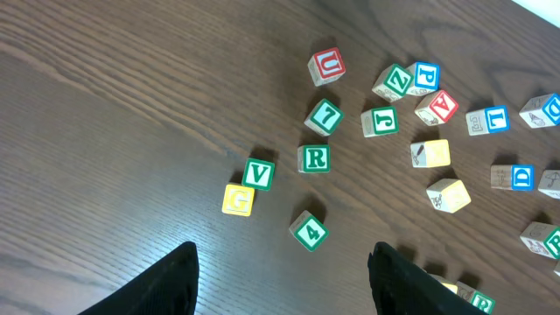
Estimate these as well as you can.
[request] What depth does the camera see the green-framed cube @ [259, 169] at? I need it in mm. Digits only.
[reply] 303
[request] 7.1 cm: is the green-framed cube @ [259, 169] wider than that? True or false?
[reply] False
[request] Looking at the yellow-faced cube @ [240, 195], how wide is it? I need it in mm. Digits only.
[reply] 30
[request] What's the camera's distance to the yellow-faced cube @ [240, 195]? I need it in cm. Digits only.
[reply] 30.0
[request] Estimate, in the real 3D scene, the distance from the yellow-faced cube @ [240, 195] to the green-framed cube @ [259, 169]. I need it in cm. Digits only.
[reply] 3.4
